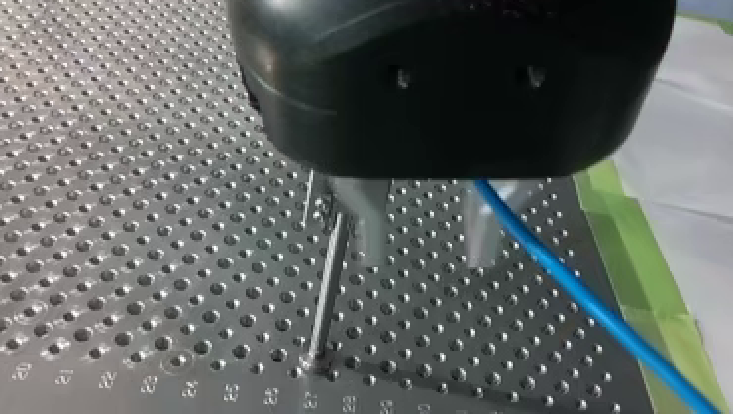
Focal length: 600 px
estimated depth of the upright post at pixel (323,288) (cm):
28.2
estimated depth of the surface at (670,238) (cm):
45.3
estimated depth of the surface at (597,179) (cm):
49.4
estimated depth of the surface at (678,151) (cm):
56.4
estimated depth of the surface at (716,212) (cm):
49.1
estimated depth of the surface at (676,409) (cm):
33.9
